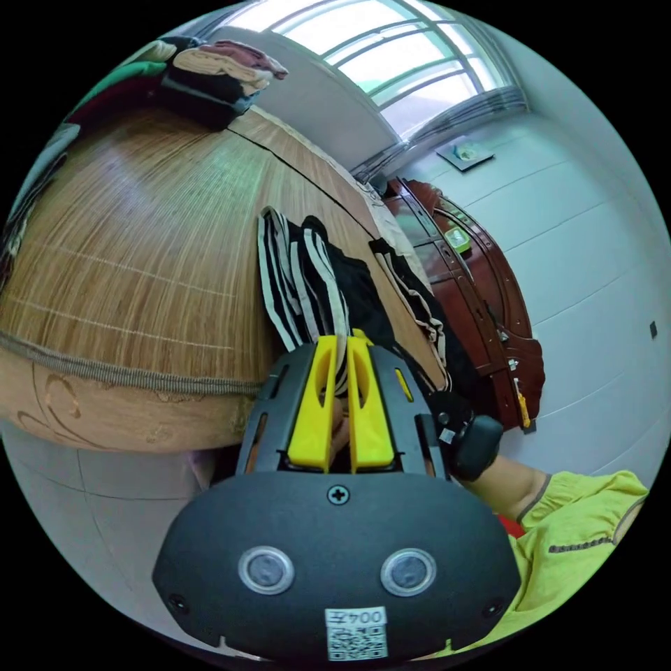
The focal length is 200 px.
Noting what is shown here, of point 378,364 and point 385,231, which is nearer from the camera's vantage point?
point 378,364

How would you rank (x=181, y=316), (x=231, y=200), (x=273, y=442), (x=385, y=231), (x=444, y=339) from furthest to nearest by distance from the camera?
(x=385, y=231)
(x=444, y=339)
(x=231, y=200)
(x=181, y=316)
(x=273, y=442)

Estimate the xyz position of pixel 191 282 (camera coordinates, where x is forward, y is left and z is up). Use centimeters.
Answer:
(16.4, 15.1, 6.1)

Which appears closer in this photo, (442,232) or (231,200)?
(231,200)

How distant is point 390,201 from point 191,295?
1.758 metres

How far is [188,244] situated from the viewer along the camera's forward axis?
170 mm

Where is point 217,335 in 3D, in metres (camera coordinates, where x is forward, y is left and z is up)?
(0.169, 0.116, 0.006)

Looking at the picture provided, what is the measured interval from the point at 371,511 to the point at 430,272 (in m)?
1.249

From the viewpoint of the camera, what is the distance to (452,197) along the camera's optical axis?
1208 mm

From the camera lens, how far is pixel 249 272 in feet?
0.741

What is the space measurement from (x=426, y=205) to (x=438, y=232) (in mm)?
400

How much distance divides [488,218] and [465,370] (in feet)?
3.811

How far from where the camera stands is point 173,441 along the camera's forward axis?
0.435 ft

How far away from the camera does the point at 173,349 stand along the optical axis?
0.133 metres

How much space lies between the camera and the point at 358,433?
0.226 ft

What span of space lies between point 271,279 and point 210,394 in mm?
150

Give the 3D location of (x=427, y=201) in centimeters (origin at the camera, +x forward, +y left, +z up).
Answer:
(129.1, -73.1, 116.0)

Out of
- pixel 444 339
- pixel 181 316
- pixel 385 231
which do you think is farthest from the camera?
pixel 385 231

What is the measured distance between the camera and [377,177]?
5.312ft

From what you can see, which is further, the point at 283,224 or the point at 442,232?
the point at 442,232

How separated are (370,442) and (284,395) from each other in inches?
1.57

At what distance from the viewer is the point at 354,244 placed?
22.27 inches

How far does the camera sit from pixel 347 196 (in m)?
0.775
